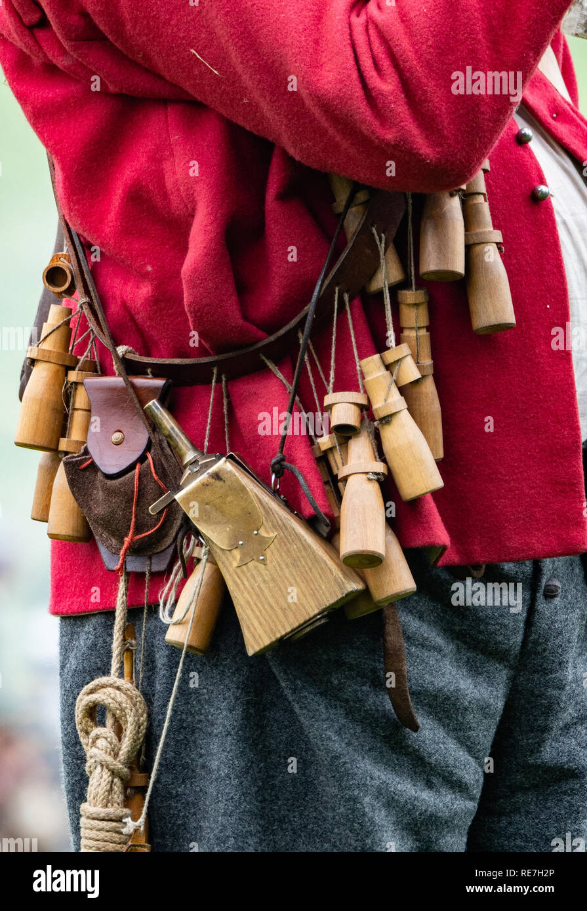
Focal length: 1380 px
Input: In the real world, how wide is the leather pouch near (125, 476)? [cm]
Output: Measured across, the leather pouch near (125, 476) comes to 8.1 cm.
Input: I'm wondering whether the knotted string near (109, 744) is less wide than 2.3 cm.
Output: No.
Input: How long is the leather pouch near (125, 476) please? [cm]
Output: A ruler laid along the leather pouch near (125, 476) would read about 14.1 cm.
